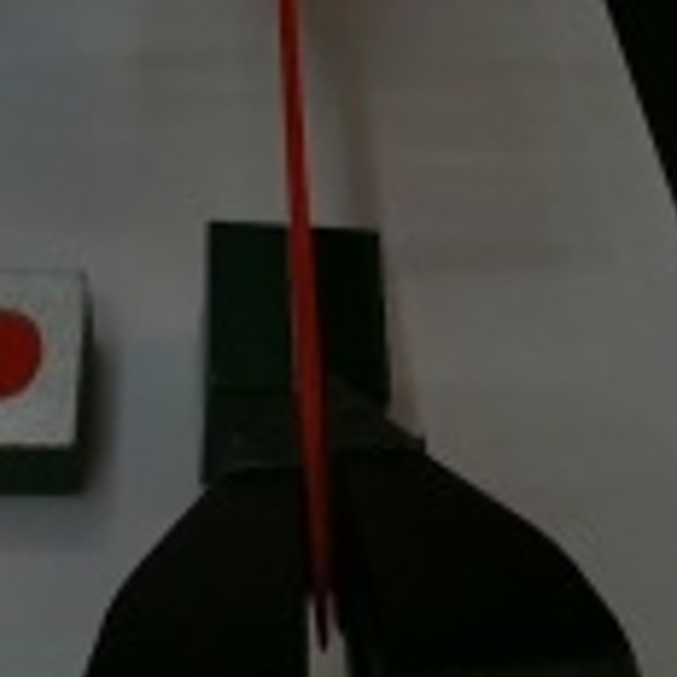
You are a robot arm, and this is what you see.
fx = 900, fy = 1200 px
* **the point at (633, 580)-the point at (580, 32) closer to camera:** point at (633, 580)
* **the dark green sushi block at pixel (248, 318)-the point at (633, 113) closer to camera:** dark green sushi block at pixel (248, 318)
* **the point at (14, 510)-the point at (26, 166) closer to camera:** point at (14, 510)
